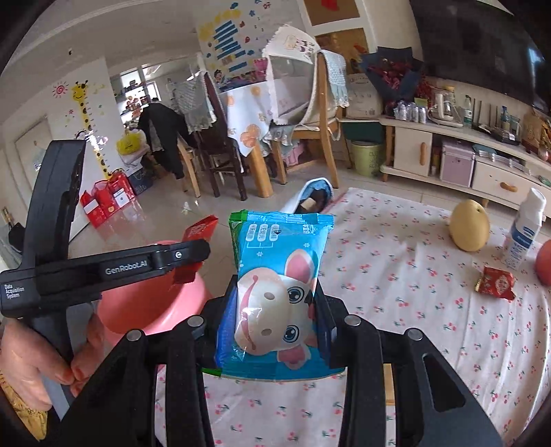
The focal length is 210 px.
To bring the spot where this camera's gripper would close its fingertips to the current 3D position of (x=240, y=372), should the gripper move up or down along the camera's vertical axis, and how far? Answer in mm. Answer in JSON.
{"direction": "down", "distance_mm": 33}

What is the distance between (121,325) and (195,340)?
350mm

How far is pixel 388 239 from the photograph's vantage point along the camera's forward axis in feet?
1.06

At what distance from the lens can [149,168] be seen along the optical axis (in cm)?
269.2

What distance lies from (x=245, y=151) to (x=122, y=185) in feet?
7.19

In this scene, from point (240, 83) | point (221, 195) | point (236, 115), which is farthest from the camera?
point (221, 195)

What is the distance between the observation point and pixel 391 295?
0.796 ft

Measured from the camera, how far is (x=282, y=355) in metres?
0.09

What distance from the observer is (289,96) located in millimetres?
1160

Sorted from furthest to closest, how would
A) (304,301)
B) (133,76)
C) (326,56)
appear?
(133,76), (326,56), (304,301)

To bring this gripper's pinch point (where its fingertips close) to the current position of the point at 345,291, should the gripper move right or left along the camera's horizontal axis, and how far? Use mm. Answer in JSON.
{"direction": "right", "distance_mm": 92}

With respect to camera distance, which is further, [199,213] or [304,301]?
[199,213]

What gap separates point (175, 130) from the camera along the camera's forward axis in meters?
1.37

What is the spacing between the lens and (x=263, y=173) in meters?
1.40

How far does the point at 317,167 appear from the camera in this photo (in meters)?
1.73

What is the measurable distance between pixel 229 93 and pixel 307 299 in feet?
4.24

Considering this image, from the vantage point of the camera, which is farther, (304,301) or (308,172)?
(308,172)

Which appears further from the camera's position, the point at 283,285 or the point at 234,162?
the point at 234,162

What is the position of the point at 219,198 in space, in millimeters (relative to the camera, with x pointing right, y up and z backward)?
(-471, 236, -1675)

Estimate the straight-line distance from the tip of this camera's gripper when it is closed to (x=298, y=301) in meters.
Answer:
0.03

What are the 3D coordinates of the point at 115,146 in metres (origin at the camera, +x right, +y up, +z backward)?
(-2.381, 1.191, -2.276)

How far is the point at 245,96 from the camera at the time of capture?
3.540ft

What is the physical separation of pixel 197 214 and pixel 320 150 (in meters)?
1.21

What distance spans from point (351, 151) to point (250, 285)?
163.0 cm

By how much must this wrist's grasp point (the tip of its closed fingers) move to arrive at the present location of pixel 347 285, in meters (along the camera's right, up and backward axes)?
(0.097, -0.043, -0.147)

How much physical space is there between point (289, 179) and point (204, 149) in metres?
0.71

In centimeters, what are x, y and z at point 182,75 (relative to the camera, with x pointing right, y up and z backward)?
(-222.5, 358.2, -363.7)
